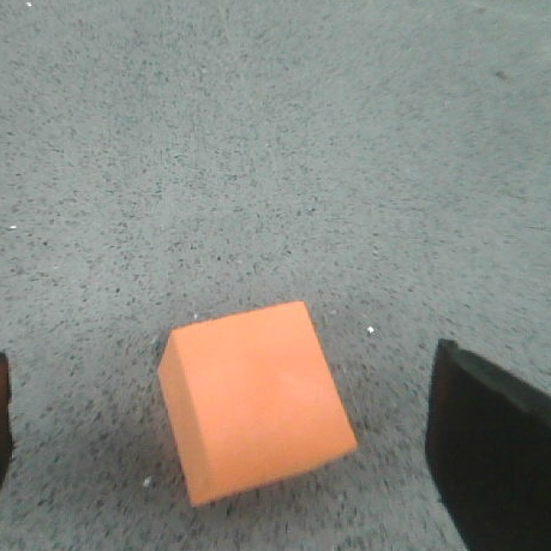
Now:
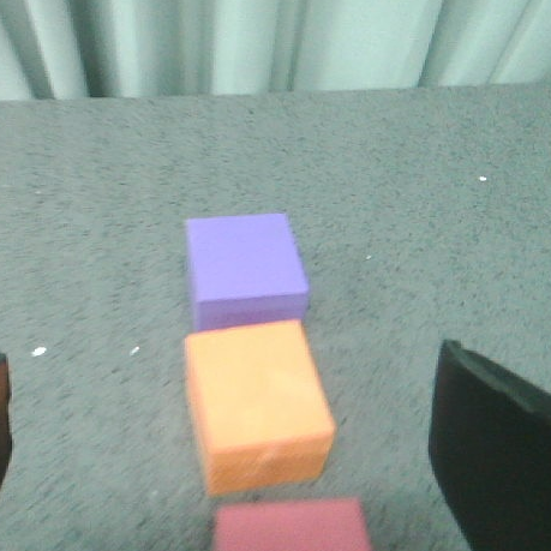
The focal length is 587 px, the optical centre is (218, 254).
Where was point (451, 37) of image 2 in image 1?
out of view
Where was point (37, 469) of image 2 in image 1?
out of view
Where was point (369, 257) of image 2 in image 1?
[8, 228]
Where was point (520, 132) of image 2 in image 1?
[247, 46]
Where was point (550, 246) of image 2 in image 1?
[244, 205]
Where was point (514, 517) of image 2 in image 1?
on the gripper
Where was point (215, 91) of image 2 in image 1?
out of view
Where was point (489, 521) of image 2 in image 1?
on the gripper
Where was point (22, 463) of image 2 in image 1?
out of view
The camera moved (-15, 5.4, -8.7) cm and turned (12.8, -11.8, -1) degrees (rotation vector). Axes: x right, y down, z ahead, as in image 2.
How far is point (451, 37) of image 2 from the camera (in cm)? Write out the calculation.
Match in image 1: out of view, so can't triangulate
Depth by eye ≈ 53.1 cm
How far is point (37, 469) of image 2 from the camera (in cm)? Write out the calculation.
Match in image 1: out of view, so can't triangulate
Depth by eye ≈ 30.5 cm
